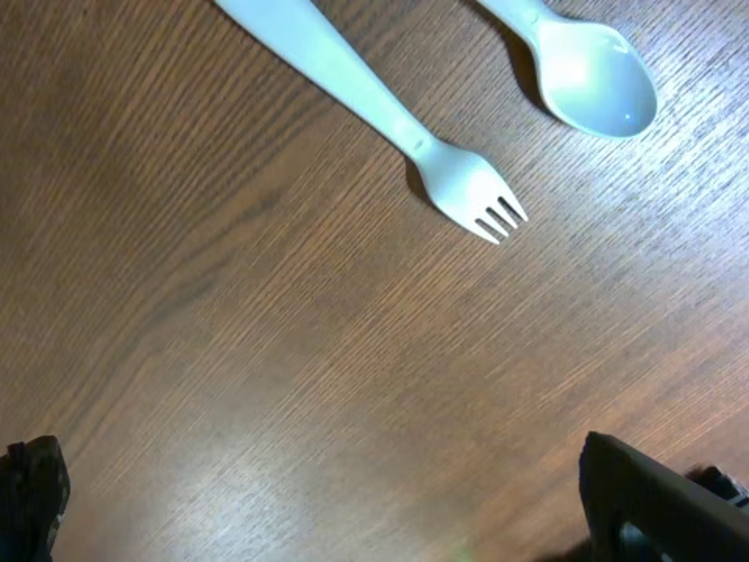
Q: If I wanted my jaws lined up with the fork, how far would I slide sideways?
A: left by 8 millimetres
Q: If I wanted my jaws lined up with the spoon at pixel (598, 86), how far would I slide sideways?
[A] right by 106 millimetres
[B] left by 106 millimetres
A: A
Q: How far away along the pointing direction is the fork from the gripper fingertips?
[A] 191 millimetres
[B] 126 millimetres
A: B
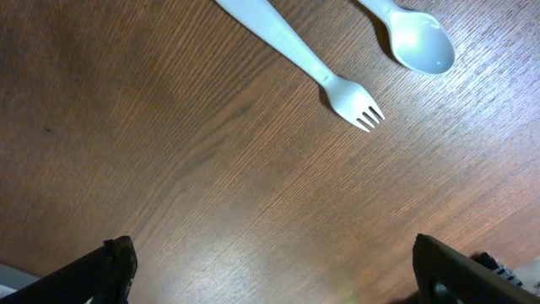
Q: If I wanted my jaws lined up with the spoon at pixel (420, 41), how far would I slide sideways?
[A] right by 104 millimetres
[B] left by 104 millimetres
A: A
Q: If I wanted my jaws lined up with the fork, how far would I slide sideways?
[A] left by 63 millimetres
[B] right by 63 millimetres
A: B
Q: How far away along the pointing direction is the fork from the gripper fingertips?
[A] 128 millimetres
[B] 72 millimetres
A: A
